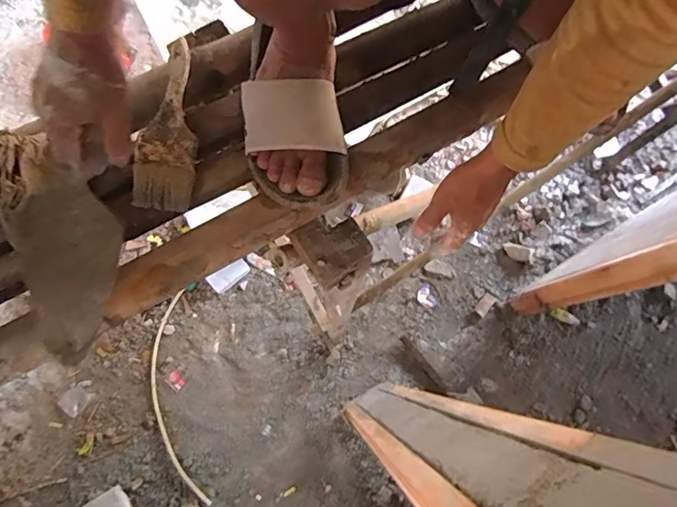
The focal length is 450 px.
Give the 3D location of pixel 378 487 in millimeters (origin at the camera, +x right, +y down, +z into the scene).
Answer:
(176, 1036, 2003)

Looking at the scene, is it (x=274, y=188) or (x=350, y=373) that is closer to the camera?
(x=274, y=188)

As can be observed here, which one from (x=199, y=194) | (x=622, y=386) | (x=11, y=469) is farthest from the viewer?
(x=622, y=386)

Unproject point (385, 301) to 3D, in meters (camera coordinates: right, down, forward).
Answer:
(0.234, 0.239, 2.242)

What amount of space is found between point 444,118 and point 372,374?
1.753 metres

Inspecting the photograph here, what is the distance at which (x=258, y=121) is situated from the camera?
1.564 feet

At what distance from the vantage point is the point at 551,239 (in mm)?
2314

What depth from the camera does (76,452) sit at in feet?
6.386

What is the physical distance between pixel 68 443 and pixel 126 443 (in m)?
0.242

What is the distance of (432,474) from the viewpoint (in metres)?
0.736

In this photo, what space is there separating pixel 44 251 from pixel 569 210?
2.471 m

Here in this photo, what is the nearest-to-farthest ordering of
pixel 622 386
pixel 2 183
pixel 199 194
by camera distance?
pixel 2 183 → pixel 199 194 → pixel 622 386

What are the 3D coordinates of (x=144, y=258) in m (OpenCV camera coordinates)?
(-0.207, 0.006, 0.480)

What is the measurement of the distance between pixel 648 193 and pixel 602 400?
1104mm

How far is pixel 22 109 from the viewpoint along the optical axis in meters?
2.211

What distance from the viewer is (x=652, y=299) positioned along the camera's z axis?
2.262 m

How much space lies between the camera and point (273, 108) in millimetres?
471

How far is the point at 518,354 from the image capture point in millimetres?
2177

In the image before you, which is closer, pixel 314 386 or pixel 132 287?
pixel 132 287

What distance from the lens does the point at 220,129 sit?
52.3 cm

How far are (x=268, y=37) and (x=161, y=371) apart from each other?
1.881 metres

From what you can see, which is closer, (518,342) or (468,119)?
(468,119)

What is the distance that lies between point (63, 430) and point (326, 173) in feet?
6.760
